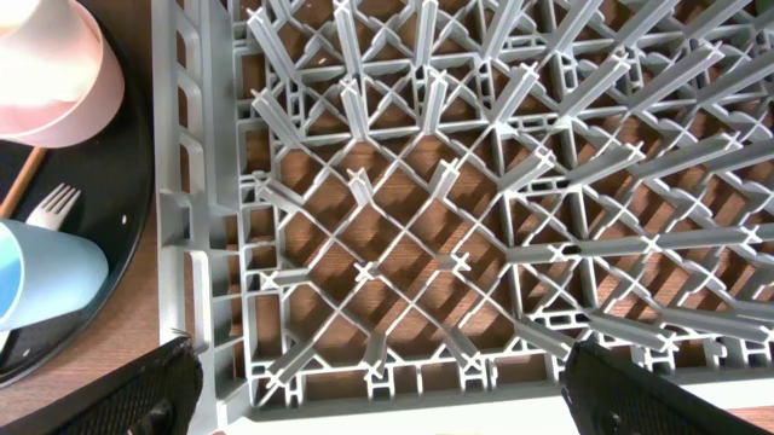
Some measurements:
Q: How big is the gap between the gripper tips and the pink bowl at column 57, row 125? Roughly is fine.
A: 30 cm
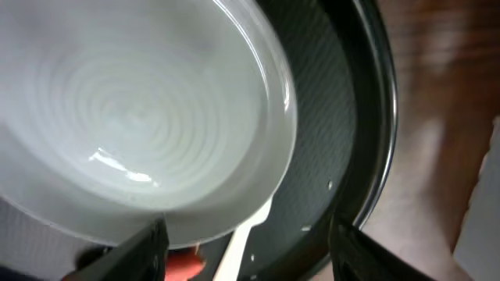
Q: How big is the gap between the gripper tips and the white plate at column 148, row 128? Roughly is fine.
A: 10 cm
